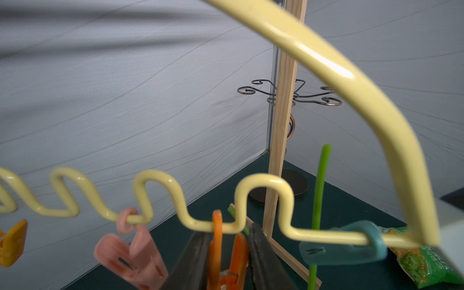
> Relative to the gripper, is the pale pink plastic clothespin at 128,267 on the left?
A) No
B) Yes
B
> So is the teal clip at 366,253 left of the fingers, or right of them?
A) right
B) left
A
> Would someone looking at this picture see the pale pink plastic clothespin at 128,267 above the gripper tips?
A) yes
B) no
B
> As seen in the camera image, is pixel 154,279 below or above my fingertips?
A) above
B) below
B
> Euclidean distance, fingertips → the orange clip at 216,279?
22 millimeters
